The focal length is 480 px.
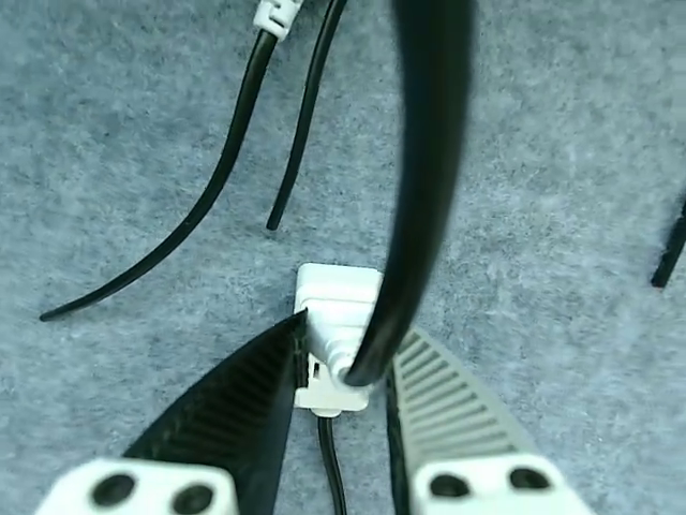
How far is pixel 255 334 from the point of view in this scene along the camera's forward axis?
179mm

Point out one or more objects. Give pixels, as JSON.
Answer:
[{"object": "thick black cable", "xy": [429, 161]}]

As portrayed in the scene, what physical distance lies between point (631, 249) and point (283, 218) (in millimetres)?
125

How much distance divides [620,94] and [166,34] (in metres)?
0.146

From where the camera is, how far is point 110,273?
6.70 inches

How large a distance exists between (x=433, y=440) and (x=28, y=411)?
0.171 meters

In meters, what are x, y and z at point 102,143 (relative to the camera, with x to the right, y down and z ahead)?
(-0.078, -0.037, 0.158)

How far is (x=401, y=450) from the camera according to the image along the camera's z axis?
85 mm

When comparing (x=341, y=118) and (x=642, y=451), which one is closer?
(x=341, y=118)

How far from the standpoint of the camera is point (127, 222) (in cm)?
16.5

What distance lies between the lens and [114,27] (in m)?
0.148

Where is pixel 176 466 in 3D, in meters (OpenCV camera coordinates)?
(-0.026, 0.033, 0.077)

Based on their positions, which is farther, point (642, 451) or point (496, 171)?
point (642, 451)

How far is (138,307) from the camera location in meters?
0.174

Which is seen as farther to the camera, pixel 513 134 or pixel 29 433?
pixel 29 433

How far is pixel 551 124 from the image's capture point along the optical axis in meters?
0.161

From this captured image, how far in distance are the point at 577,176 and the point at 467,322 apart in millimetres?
63

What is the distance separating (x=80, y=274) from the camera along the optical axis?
0.170 meters
